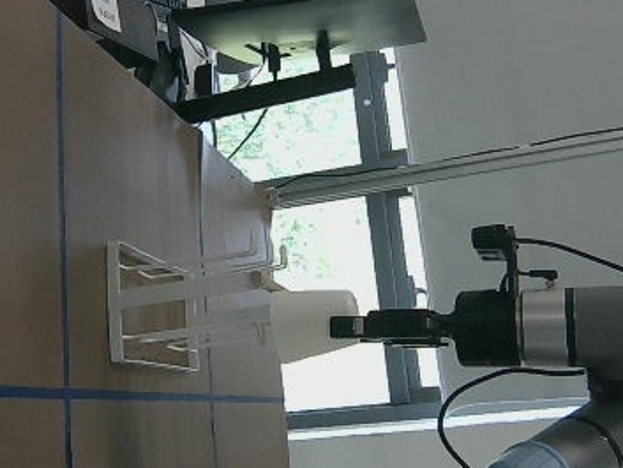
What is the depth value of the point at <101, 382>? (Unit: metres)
0.825 metres
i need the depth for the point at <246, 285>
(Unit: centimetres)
83.0 centimetres
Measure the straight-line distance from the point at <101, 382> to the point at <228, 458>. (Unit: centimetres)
39.1 centimetres
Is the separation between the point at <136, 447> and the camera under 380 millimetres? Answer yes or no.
no
